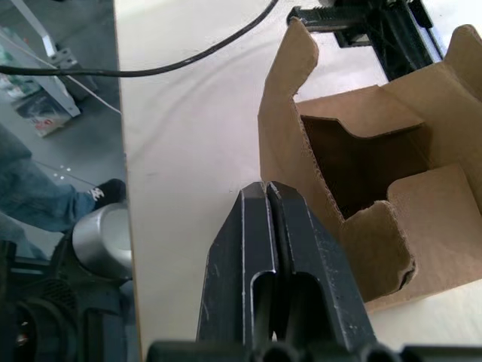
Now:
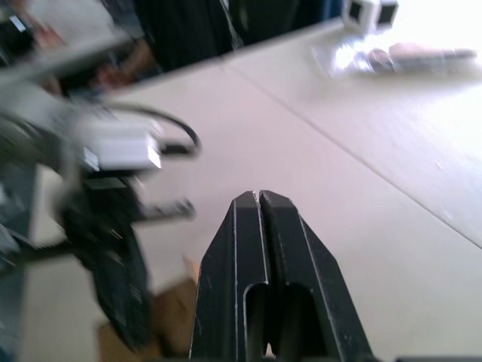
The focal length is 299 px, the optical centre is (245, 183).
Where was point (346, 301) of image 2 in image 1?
on the gripper
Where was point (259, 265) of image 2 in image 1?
on the gripper
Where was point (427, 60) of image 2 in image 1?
out of view
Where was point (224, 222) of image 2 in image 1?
on the gripper
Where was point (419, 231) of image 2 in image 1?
out of view
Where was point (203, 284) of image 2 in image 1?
on the gripper
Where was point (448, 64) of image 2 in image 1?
out of view
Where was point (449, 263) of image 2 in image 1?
out of view
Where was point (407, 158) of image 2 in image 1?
out of view
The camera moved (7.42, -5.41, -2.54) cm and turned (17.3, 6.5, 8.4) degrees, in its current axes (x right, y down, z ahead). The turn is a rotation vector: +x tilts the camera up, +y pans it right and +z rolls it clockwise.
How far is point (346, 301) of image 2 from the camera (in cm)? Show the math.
Match in image 1: it moves with the camera, so can't triangulate
Estimated depth ≈ 6.1 cm
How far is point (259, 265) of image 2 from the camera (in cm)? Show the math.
Match in image 1: it moves with the camera, so can't triangulate
Estimated depth ≈ 6.2 cm
